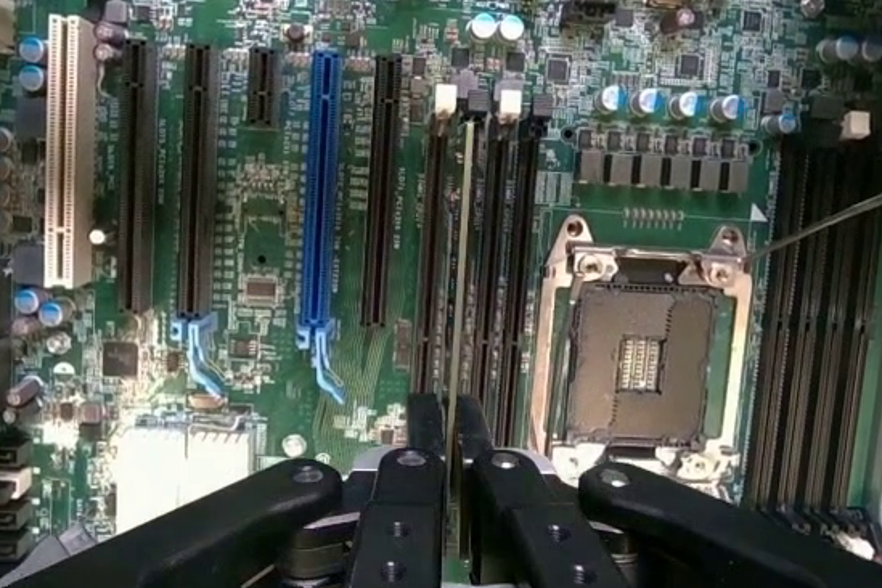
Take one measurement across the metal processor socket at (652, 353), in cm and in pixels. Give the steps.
Real span ≈ 7.6 cm
Edge pixels: (536, 346), (744, 359)
Apparent span = √((744 - 536)² + (359 - 346)²) = 208 px
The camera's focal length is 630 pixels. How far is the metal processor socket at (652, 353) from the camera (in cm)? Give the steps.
Depth = focal length · real span / apparent span = 630 · 7.6 / 208 = 23.0 cm
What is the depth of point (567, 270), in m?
0.218
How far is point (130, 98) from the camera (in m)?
0.199
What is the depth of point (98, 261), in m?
0.213
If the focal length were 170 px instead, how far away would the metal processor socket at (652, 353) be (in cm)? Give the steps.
Depth = focal length · real span / apparent span = 170 · 7.6 / 208 = 6.2 cm
